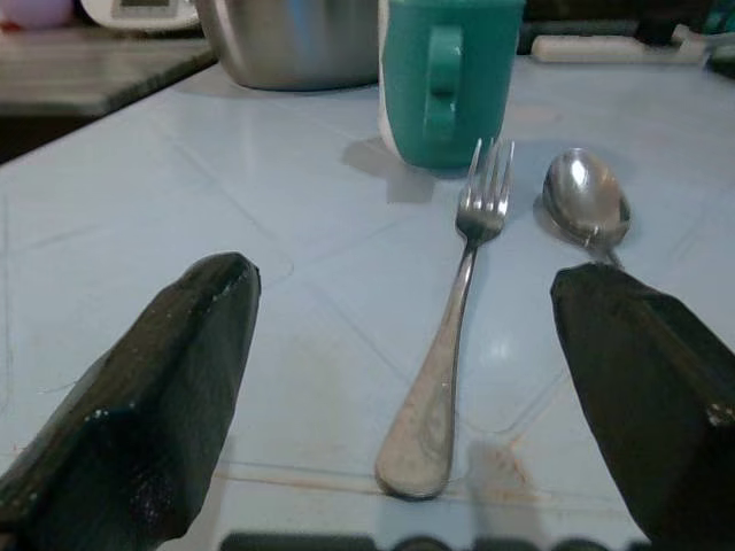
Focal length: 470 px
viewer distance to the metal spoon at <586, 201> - 22.6 cm
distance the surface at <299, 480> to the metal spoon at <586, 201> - 18.4 cm
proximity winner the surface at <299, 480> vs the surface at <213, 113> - the surface at <299, 480>
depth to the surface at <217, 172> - 30.2 cm
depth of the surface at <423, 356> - 16.1 cm
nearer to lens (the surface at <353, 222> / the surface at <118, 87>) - the surface at <353, 222>
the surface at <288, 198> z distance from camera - 26.9 cm
